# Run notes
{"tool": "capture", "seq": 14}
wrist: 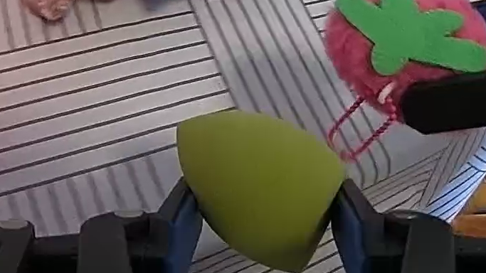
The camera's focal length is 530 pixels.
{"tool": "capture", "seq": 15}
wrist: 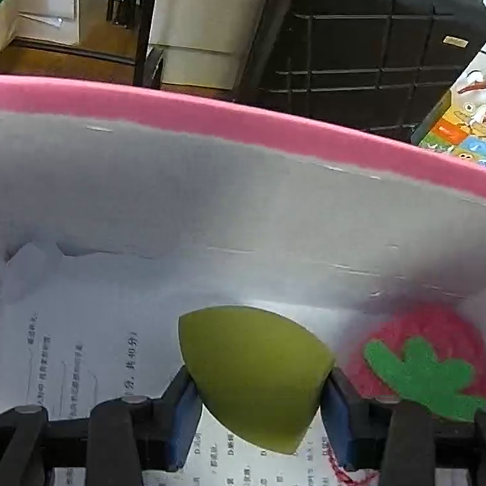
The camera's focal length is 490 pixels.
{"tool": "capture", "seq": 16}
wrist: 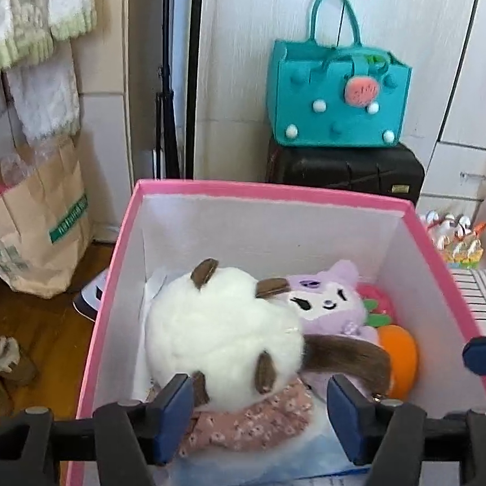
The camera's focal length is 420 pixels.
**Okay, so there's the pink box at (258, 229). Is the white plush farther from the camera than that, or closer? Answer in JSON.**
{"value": "closer"}

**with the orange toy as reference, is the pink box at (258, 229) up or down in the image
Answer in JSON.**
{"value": "up"}

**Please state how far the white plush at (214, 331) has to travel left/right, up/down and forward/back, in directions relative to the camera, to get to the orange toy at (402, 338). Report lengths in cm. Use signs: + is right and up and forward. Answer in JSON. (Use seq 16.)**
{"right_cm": 12.0, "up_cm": -1.5, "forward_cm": 8.3}

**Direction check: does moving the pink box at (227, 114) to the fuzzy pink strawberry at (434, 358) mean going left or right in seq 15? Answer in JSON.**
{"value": "right"}

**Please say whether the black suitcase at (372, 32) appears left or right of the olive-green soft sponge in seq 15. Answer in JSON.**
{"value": "right"}

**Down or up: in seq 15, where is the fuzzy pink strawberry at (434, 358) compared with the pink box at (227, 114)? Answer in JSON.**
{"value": "down"}

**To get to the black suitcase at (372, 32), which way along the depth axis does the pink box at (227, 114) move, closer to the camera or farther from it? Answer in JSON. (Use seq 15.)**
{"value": "farther"}

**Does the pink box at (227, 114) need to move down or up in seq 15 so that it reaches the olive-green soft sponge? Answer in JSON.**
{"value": "down"}

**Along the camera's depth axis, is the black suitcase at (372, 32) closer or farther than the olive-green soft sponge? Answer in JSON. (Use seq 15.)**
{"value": "farther"}

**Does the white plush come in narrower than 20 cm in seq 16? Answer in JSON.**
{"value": true}

